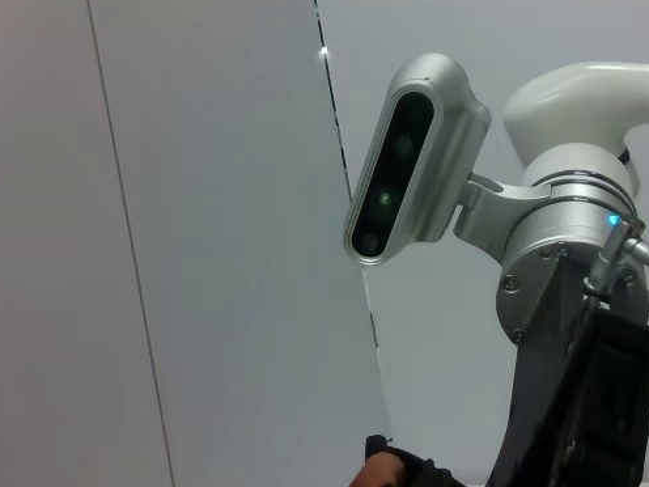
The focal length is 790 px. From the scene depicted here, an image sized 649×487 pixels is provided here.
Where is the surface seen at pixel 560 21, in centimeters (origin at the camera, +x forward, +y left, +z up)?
(83.3, -24.4, 23.0)

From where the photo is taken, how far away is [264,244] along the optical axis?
777mm

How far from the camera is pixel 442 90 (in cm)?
34.2

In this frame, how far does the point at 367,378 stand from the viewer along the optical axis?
950 mm

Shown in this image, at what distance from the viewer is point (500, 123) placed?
2.860ft

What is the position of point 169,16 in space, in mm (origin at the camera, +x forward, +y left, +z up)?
(683, 132, 194)

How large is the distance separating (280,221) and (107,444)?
31.8 cm

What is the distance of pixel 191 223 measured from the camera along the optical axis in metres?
0.676

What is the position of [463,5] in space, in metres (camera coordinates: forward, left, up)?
(0.869, -0.151, 0.258)

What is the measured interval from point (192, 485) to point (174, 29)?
0.381m

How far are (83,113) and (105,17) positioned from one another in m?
0.086

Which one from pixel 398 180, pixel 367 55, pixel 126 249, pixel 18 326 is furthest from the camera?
pixel 367 55

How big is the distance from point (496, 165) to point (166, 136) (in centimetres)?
38.9

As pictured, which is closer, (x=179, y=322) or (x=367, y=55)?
(x=179, y=322)

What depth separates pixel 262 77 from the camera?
0.813 metres

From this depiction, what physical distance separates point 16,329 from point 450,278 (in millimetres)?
541

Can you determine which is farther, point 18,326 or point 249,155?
point 249,155

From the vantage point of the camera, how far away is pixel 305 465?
79.9 cm

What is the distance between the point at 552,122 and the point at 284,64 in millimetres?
458

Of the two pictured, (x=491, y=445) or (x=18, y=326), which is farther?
(x=491, y=445)

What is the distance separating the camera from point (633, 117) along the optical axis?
44.9 centimetres

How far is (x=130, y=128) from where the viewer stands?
620mm

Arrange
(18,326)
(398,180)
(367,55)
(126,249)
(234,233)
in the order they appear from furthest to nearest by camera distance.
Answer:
(367,55) → (234,233) → (126,249) → (18,326) → (398,180)
